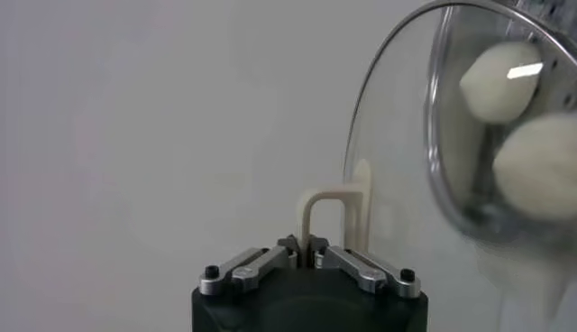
- How far does point 299,248 lie from the point of view of this shot?
- Close to 217 mm.
- Let me know the depth of point 146,210.
- 544 mm.
- Depth estimate for point 95,308, please.
- Its depth is about 582 mm.
- Which is the more distant of point 169,47 and point 30,299?
- Point 30,299, I'd say.
- Let me know the depth of point 205,216.
- 555 mm from the camera.
- I'd like the distance from the camera to point 358,103.
- I'd say 504 mm.
- How distant is point 299,248 from point 358,103?
- Best guess: 350 mm.
